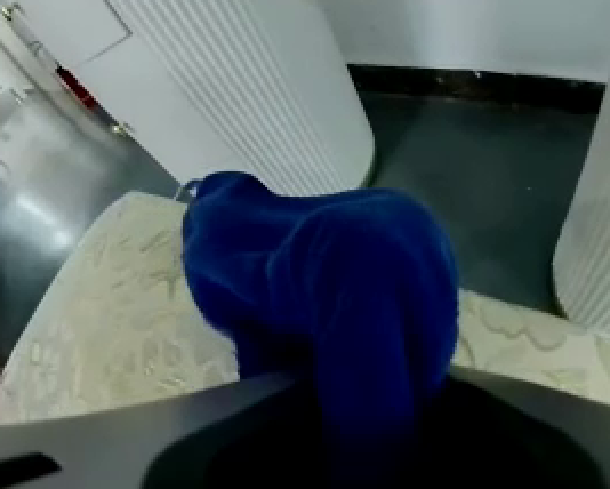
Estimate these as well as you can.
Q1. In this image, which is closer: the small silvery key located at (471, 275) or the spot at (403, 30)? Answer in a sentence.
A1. I'd need a view that shows the small silvery key, and this one doesn't.

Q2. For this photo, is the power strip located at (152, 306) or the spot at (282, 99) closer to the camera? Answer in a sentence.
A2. I'd need a view that shows the power strip, and this one doesn't.

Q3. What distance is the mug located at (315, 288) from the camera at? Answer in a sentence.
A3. I can't tell, because I don't see any mug.

Q4. If I'm looking through this camera, how far away is the spot at (174, 183)? Answer in a sentence.
A4. The spot at (174, 183) sits 101.8 cm from the camera.

